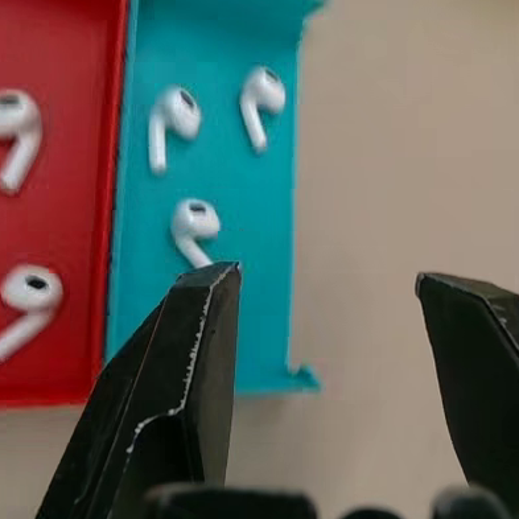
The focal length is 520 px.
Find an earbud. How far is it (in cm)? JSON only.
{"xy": [9, 114], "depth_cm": 16.8}
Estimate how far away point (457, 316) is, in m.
0.085
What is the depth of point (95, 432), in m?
0.061
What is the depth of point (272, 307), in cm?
21.0
